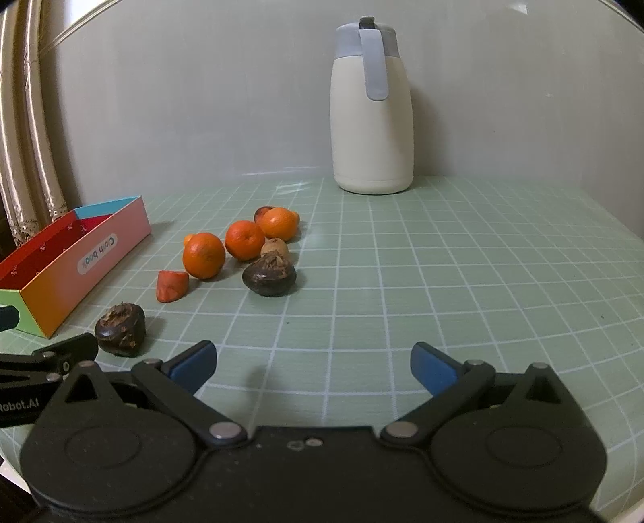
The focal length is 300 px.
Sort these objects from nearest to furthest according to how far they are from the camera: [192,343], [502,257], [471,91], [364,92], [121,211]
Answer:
[192,343]
[502,257]
[121,211]
[364,92]
[471,91]

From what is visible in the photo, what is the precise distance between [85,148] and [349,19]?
710 mm

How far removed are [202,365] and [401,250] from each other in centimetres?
22.7

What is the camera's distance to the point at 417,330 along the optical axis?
0.633 ft

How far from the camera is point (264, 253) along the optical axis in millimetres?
266

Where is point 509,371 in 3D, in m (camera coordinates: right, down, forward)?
(0.121, 0.061, 0.149)

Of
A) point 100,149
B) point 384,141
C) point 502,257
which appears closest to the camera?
point 502,257

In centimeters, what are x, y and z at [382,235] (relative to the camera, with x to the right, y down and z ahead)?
(7.5, -4.0, 31.8)

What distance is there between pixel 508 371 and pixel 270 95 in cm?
55.6

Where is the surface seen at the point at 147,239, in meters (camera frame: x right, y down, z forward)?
(-0.235, -0.046, 0.374)

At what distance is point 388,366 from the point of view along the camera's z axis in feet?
0.558

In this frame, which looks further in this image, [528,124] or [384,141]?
[528,124]

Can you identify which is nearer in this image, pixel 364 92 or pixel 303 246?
pixel 303 246

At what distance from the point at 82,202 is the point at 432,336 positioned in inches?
36.47

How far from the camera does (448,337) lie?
0.600 feet

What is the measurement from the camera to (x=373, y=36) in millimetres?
285

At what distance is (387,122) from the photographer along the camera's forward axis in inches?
14.54

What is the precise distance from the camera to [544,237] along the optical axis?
0.937ft

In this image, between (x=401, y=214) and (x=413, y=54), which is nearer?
(x=401, y=214)

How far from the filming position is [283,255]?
26.7cm

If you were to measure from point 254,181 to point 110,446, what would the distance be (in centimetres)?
58.5

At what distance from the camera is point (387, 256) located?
0.924ft

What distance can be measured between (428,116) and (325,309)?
443mm
